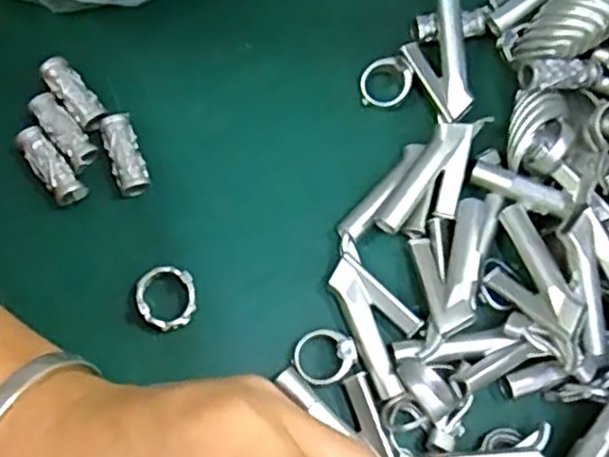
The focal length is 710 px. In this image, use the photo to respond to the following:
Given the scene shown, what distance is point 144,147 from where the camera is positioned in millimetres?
285

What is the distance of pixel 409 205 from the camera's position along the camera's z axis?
276 mm

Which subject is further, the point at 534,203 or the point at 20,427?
the point at 534,203

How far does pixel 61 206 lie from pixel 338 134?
0.116 m

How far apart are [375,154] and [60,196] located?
128 millimetres

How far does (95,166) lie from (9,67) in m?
0.056

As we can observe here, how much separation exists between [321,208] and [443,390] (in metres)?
0.086

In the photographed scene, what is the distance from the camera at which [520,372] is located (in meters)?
0.269

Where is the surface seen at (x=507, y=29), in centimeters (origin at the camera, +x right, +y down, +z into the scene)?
(8.6, -8.4, 30.2)

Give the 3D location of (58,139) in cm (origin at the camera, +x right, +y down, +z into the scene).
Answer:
(-9.6, -3.5, 27.4)

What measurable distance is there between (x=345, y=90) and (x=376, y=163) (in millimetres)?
35

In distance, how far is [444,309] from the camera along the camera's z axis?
26.3 cm

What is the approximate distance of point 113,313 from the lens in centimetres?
26.8

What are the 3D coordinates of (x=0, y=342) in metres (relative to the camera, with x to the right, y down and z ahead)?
(-0.091, 0.034, 0.211)

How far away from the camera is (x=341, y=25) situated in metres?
0.319

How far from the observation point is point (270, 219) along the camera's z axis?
28.8 cm

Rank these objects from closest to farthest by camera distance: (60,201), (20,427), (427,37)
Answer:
(20,427)
(60,201)
(427,37)

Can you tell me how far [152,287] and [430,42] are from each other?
0.521 ft

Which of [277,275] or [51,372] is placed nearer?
[51,372]

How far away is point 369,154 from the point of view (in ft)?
0.978

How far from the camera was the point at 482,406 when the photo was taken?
0.271 metres

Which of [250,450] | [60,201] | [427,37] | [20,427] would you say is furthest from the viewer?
[427,37]

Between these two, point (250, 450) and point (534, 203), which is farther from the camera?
point (534, 203)
